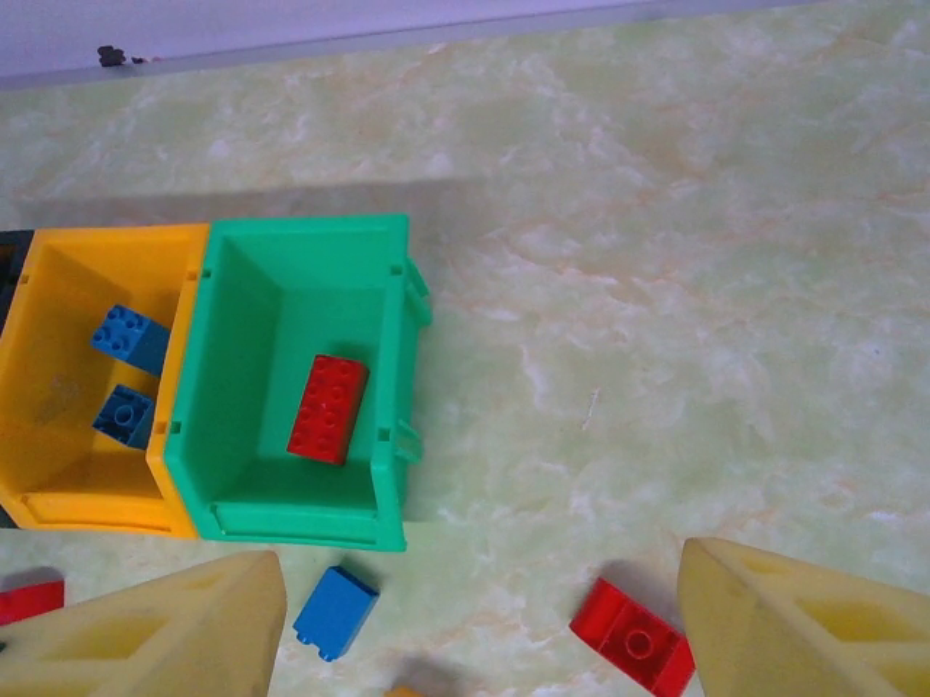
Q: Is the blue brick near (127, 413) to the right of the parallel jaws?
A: no
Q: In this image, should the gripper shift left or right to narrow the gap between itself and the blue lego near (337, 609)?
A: left
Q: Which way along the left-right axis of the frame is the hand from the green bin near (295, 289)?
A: right
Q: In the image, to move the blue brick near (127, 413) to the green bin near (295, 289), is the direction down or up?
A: up
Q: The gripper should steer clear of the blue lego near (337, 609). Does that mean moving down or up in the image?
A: up
